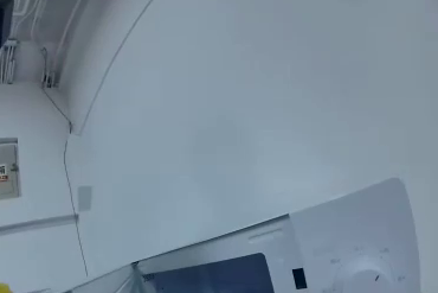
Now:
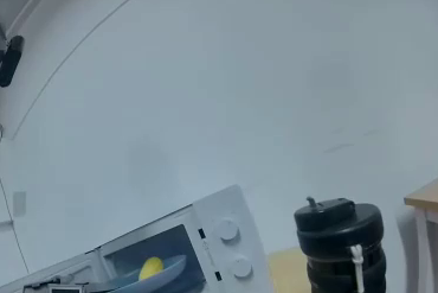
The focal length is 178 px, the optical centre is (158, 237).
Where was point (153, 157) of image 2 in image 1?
[224, 142]
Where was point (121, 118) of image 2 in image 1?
[183, 97]
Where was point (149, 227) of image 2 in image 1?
[209, 246]
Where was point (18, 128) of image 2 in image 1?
[84, 124]
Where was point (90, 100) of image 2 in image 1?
[148, 83]
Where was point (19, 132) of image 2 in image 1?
[85, 127]
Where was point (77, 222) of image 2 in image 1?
[135, 221]
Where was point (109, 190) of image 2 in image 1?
[169, 186]
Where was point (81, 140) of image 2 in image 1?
[140, 129]
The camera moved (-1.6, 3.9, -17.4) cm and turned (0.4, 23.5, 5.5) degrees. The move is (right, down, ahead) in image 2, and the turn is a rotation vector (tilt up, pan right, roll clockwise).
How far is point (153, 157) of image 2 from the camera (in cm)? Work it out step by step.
Same point in image 1: (224, 142)
Lens distortion: too large to triangulate
Depth ≈ 67.4 cm
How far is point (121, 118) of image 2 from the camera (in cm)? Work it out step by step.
Same point in image 1: (183, 97)
Lens distortion: too large to triangulate
Depth ≈ 68.5 cm
